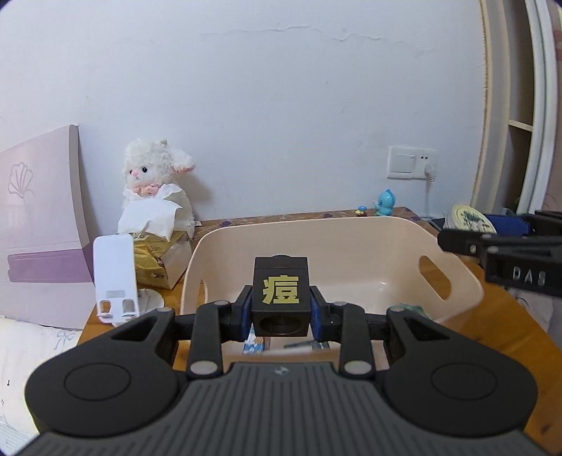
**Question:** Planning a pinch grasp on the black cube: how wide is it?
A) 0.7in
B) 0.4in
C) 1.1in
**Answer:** C

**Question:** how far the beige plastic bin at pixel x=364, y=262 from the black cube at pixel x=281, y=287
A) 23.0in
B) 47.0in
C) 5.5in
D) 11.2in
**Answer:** D

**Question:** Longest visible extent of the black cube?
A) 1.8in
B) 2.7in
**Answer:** A

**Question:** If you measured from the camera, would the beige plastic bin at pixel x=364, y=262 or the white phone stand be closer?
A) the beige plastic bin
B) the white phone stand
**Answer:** B

